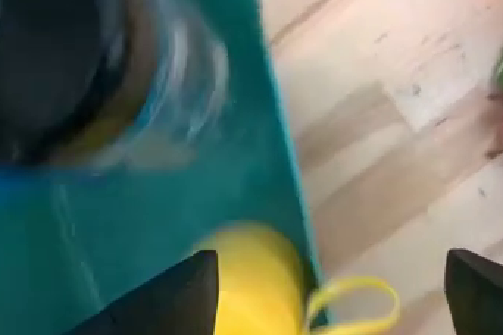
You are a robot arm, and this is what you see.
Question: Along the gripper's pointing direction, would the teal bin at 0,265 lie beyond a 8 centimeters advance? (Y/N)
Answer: Y

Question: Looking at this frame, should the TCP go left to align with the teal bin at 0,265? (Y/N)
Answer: Y

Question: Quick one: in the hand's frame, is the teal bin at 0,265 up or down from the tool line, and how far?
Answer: 7.9 centimeters down

